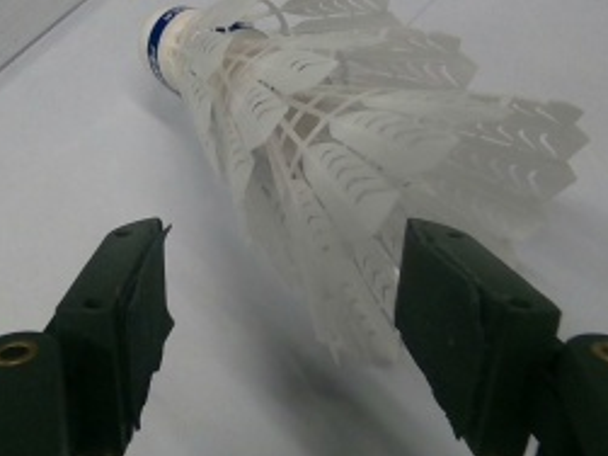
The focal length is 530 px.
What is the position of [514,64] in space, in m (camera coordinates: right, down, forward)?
(0.062, -0.049, 0.167)

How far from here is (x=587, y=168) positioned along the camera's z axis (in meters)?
0.146

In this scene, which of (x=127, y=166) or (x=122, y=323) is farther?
(x=127, y=166)

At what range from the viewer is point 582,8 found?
17.5cm

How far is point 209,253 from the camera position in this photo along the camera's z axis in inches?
5.76

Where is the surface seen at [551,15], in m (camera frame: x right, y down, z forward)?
(0.075, -0.065, 0.175)

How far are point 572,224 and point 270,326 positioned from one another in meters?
0.079

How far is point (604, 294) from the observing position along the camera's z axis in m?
0.130

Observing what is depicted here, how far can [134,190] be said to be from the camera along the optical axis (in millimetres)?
160

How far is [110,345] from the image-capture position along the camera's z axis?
0.219 ft

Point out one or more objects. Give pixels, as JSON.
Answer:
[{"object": "shuttlecock", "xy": [335, 139]}]

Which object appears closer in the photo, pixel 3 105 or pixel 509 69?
pixel 509 69

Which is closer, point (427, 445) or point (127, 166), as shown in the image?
point (427, 445)

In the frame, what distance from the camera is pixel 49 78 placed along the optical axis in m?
0.191

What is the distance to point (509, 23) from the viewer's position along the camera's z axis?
0.575 ft

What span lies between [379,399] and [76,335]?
0.255 feet

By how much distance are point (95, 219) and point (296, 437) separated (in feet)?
0.290
